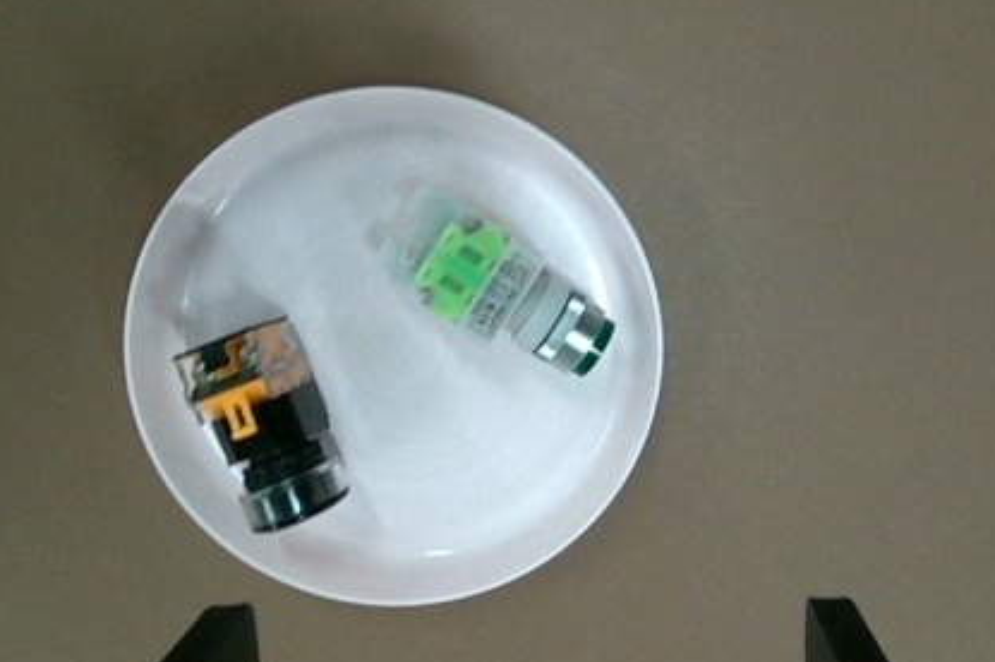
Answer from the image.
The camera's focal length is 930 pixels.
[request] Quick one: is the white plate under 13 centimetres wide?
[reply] no
